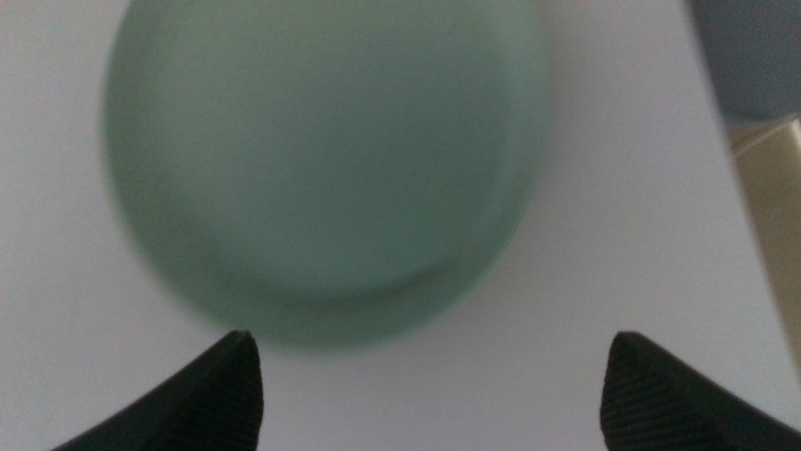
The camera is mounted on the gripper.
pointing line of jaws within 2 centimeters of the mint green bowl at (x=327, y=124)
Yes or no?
no
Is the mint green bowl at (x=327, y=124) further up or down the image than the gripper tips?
up
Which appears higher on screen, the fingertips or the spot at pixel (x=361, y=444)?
the fingertips
